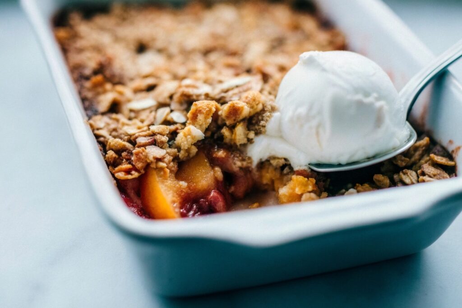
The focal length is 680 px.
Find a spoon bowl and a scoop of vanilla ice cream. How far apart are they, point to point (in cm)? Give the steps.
Spoon bowl: pixel (369, 159), depth ~ 30.2 cm
Scoop of vanilla ice cream: pixel (333, 112), depth ~ 29.3 cm
Difference in the image plane ~ 2.7 cm
Depth difference = 30.2 - 29.3 = 0.9 cm
Straight-line distance = sqrt(difference in the image plane**2 + depth difference**2) = sqrt(2.7**2 + 0.9**2) = 2.8 cm
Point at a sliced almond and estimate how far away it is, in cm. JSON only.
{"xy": [141, 104], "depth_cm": 32.9}
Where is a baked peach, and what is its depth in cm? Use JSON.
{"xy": [159, 194], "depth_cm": 29.2}
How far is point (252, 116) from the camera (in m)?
0.313
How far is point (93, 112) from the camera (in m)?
0.331
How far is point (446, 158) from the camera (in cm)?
30.3
